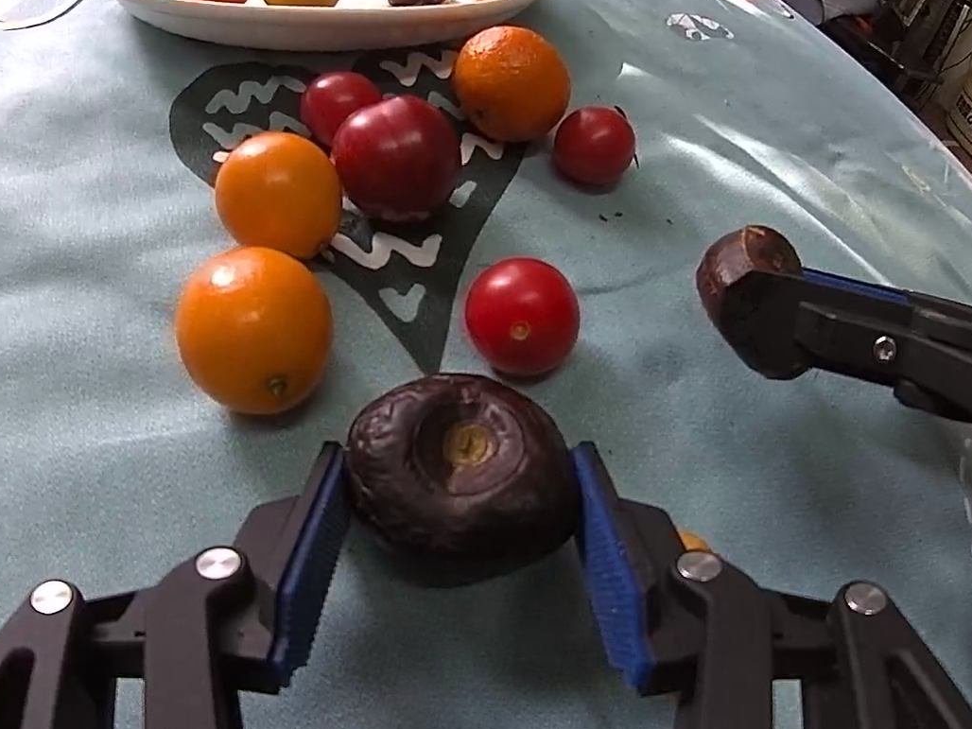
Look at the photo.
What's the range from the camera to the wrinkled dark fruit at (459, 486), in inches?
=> Around 4 in.
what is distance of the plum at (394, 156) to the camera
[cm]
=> I'd estimate 16 cm.
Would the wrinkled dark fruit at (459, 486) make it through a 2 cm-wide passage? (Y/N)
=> N
